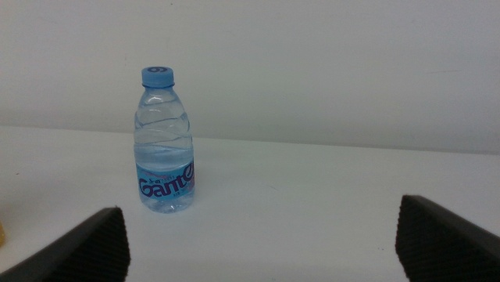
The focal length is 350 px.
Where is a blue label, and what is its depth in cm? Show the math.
Location: (164, 185)
Endpoints: (138, 182), (193, 180)
Size in the image = sqrt((193 - 138)^2 + (182 - 180)^2) = 55 px
Real size ≈ 6.4 cm
Depth = focal length * real size / size in the image = 350 * 6.4 / 55 = 40.7 cm
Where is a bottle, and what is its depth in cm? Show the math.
Location: (162, 134)
Endpoints: (160, 66), (166, 213)
Size in the image = sqrt((166 - 160)^2 + (213 - 66)^2) = 147 px
Real size ≈ 17.1 cm
Depth = focal length * real size / size in the image = 350 * 17.1 / 147 = 40.7 cm
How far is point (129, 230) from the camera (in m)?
0.393
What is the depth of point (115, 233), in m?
0.114
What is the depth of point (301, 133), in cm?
65.4
